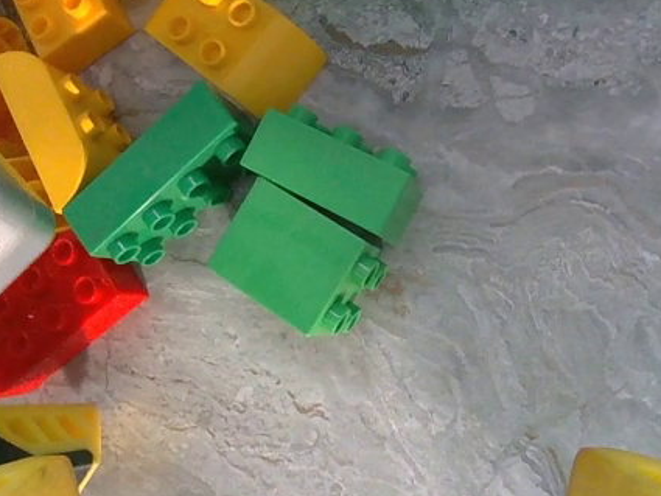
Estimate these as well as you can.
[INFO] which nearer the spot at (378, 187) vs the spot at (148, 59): The spot at (378, 187).
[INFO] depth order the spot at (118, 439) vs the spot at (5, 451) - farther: The spot at (118, 439).
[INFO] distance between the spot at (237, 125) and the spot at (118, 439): 4.8 inches.
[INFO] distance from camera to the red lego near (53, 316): 8.2 inches.
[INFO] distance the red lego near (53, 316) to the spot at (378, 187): 4.8 inches.
